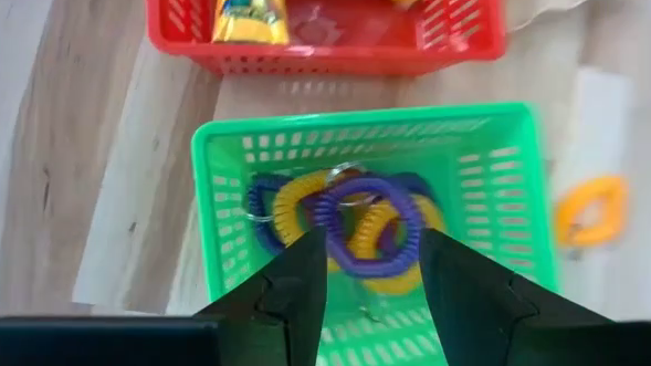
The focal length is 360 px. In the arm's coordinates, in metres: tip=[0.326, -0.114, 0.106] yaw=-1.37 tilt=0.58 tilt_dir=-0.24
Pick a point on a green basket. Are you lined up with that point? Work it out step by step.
Green basket: at (486, 229)
Going straight down, the gripper lands at: (330, 247)
Offset right in the image: about 0.091 m
Offset up in the image: about 0.010 m
Image right, in the arm's axes = (cos(yaw), sin(yaw)) = (cos(-1.37), sin(-1.37)) = (0.199, -0.980)
Image up, in the arm's axes = (-sin(yaw), cos(yaw)) = (0.980, 0.199)
Move = offset right * image right + offset up * image up = 0.091 * (0.199, -0.980) + 0.010 * (0.980, 0.199) = (0.028, -0.087) m
New position = tip + move = (0.326, -0.114) + (0.028, -0.087) = (0.354, -0.201) m
Length of the move = sqrt(0.028^2 + (-0.087)^2) = 0.091 m
Lined up (within 0.02 m)? 0.091 >= 0.02, so no
